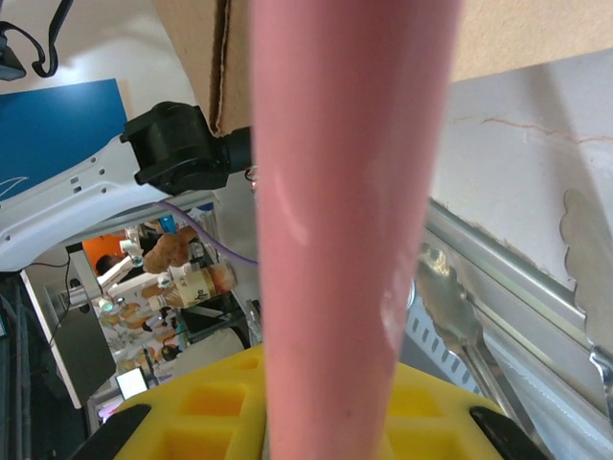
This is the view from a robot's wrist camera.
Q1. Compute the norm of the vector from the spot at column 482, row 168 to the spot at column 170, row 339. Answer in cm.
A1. 363.7 cm

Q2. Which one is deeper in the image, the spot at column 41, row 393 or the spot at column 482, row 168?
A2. the spot at column 41, row 393

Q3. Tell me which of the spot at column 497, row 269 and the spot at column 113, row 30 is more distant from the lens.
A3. the spot at column 113, row 30

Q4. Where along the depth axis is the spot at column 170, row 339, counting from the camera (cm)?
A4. 343.7 cm

